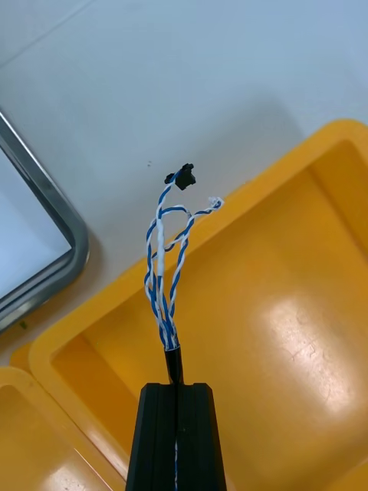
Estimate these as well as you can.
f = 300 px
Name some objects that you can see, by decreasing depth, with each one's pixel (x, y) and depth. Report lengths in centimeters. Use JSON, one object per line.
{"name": "yellow plastic bin", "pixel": [271, 311], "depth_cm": 29.6}
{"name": "yellow plastic bin", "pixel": [41, 449], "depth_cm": 29.3}
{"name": "gray metal tray", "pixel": [37, 289], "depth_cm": 25.7}

